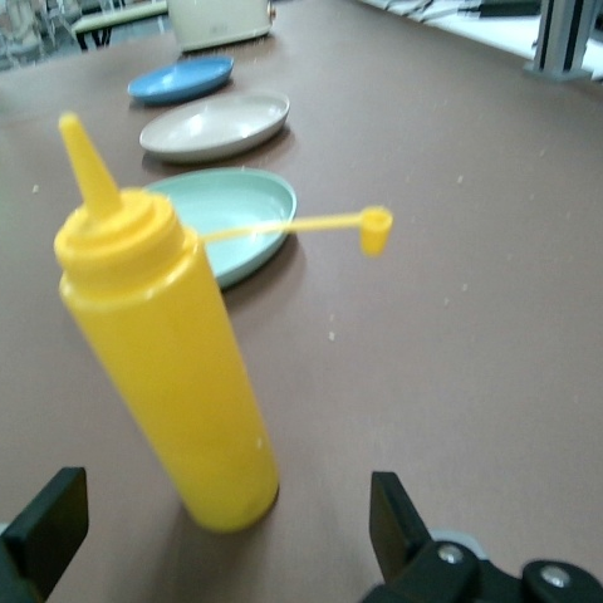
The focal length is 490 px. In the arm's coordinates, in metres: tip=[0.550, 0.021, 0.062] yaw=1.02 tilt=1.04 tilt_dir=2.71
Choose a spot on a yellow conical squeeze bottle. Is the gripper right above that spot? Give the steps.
Yellow conical squeeze bottle: pixel (138, 288)
Where the gripper would land: (271, 566)
Gap right in the image ≈ -0.012 m
Gap up in the image ≈ 0.020 m
Image right, in the arm's axes = (cos(yaw), sin(yaw)) = (cos(1.02), sin(1.02)) = (0.523, 0.852)
Image up, in the arm's axes = (-sin(yaw), cos(yaw)) = (-0.852, 0.523)
Move = gap right × image right + gap up × image up = -0.012 × (0.523, 0.852) + 0.020 × (-0.852, 0.523) = (-0.023, 0.000) m
New position = tip + move = (0.550, 0.021) + (-0.023, 0.000) = (0.527, 0.021) m
Length of the move = √((-0.023)² + 0.000²) = 0.023 m
Lined up (within 0.02 m)? 0.023 ≥ 0.02, so no
